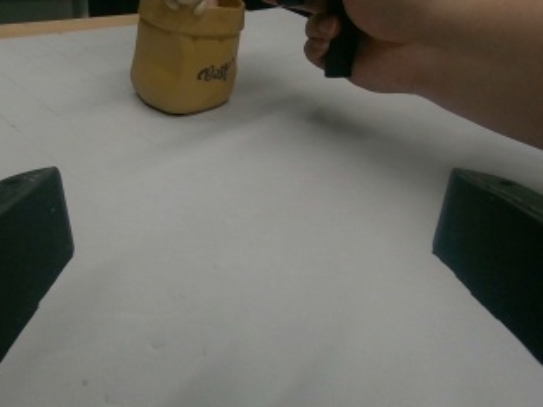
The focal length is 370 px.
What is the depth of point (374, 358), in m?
0.153
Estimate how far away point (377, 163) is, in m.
0.281
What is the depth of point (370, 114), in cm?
35.2
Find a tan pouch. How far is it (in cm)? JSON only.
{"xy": [187, 43], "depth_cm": 25.2}
